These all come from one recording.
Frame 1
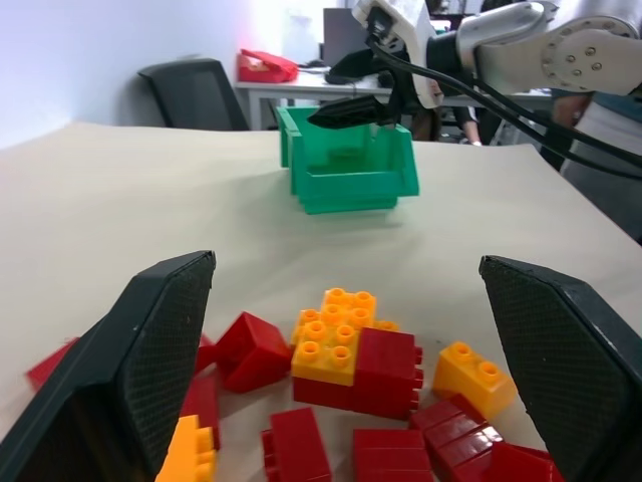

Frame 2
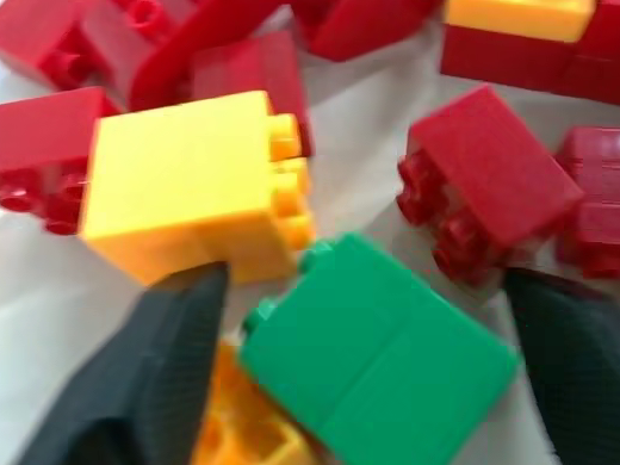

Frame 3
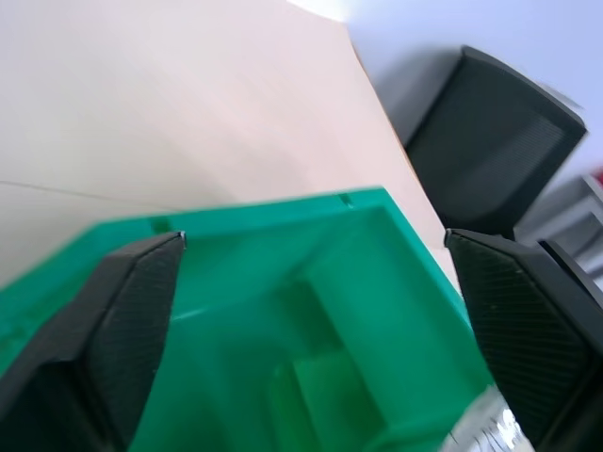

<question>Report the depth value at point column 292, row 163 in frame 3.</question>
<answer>~0.346m.</answer>
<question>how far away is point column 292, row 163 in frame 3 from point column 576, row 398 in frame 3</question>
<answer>~0.304m.</answer>
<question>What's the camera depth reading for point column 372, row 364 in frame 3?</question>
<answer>~0.224m.</answer>
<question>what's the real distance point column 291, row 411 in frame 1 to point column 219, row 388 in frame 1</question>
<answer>~0.054m.</answer>
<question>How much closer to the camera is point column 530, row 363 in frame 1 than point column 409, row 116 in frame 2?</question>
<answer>0.050m.</answer>
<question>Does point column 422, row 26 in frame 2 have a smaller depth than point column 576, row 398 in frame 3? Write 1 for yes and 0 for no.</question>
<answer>0</answer>
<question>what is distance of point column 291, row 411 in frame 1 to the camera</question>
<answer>~0.178m.</answer>
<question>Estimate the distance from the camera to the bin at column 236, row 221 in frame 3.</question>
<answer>~0.151m.</answer>
